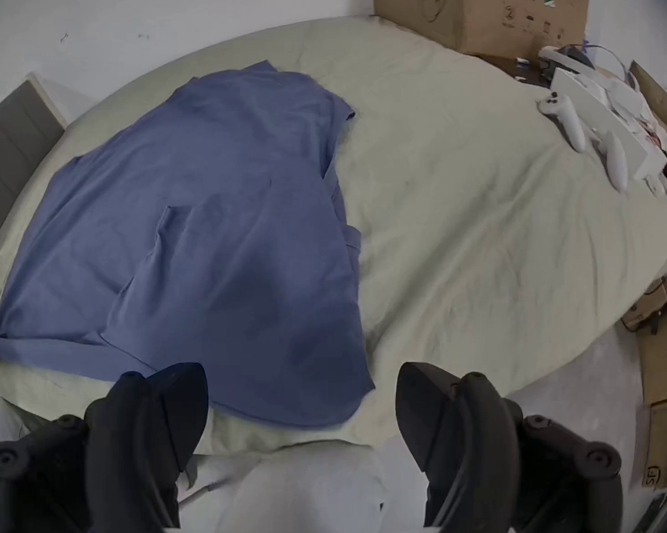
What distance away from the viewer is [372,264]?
0.613 feet

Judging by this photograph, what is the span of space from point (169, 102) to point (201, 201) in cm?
28.9

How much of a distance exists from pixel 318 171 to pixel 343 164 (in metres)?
0.026

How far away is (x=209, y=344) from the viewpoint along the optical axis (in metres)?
0.162

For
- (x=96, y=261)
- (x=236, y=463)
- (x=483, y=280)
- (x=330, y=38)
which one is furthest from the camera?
(x=330, y=38)

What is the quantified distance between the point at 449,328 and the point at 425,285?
3.4cm

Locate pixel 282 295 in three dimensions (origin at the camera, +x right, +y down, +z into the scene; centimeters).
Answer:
(-3.4, 2.0, 17.4)

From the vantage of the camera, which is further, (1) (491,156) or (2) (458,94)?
(2) (458,94)

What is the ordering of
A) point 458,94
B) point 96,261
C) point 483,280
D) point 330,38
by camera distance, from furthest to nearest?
1. point 330,38
2. point 458,94
3. point 96,261
4. point 483,280

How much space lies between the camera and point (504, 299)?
166 mm

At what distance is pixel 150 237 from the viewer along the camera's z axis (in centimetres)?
21.4

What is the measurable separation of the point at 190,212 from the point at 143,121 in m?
0.316

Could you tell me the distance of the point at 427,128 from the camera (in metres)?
0.264

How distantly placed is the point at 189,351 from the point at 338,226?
0.473 ft

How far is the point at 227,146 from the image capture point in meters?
0.273

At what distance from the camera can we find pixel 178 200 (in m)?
0.237

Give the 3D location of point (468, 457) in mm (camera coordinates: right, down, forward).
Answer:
(38, 50, 52)

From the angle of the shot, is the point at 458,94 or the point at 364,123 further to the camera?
the point at 458,94

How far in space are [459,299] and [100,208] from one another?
0.431m

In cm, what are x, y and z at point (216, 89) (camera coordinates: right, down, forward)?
(-17.3, -27.5, 31.0)

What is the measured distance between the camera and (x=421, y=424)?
0.086 metres

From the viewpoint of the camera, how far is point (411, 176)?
0.226m

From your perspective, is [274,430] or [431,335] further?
[431,335]
